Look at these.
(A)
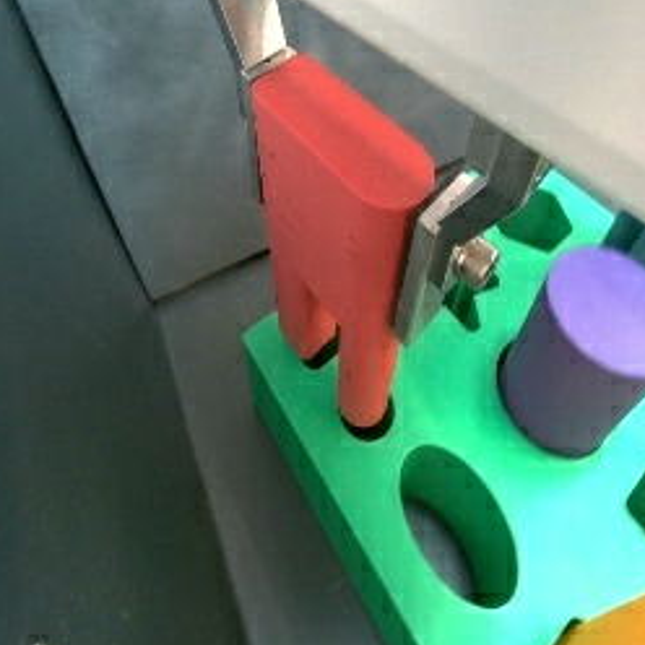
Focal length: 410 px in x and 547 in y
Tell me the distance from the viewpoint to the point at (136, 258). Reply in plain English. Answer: Roughly 27.5 cm from the viewpoint.
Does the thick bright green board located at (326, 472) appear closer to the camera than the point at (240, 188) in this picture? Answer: yep
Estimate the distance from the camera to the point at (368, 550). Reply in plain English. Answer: Approximately 16.5 cm.
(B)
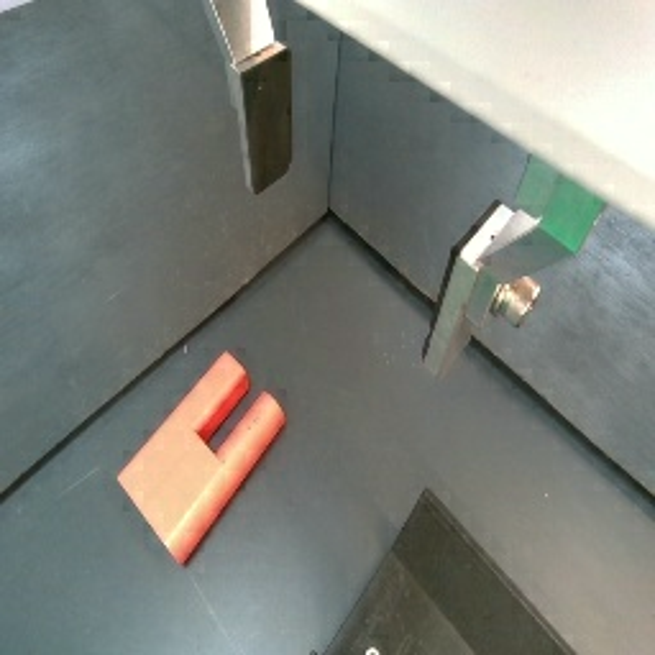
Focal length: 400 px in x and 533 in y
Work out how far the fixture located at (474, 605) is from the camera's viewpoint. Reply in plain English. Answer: The fixture located at (474, 605) sits about 23.3 cm away.
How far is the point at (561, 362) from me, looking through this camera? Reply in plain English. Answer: Looks like 30.3 cm.
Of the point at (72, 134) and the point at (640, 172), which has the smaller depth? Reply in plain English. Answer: The point at (640, 172), by the look of it.
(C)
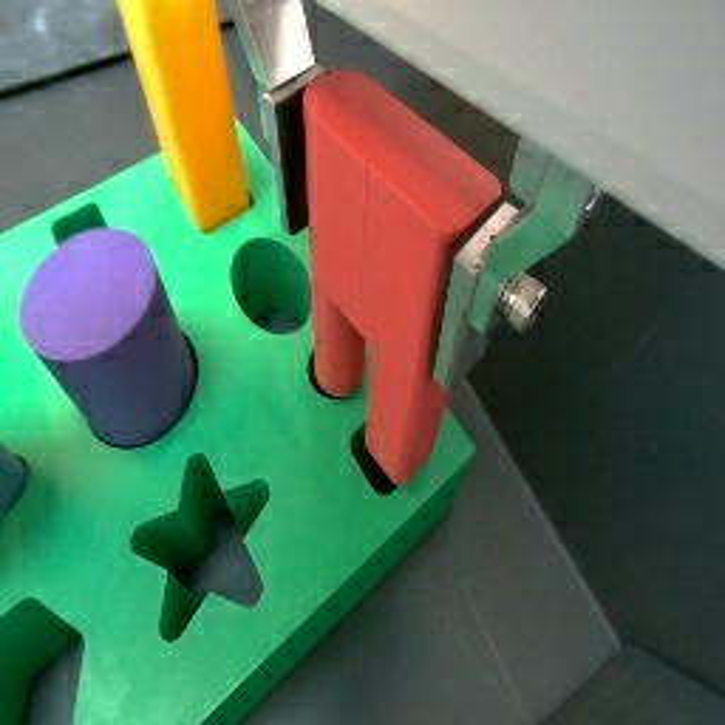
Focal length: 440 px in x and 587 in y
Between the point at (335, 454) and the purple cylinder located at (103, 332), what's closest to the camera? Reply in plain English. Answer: The closer one is the purple cylinder located at (103, 332).
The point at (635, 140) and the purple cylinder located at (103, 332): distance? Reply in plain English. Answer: Best guess: 16.2 cm.
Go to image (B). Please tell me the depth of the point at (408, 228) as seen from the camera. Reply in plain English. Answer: It's roughly 36.5 cm from the lens.
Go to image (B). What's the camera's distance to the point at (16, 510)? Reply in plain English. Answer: Around 27.8 cm.
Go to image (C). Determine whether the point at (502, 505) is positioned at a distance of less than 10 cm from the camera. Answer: nope
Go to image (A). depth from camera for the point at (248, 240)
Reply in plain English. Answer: Roughly 30.3 cm.
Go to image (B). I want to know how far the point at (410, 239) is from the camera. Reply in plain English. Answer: Close to 36.4 cm.
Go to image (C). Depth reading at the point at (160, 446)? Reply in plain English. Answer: Approximately 19.4 cm.
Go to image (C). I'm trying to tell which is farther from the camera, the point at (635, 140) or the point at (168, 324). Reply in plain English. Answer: The farther one is the point at (168, 324).
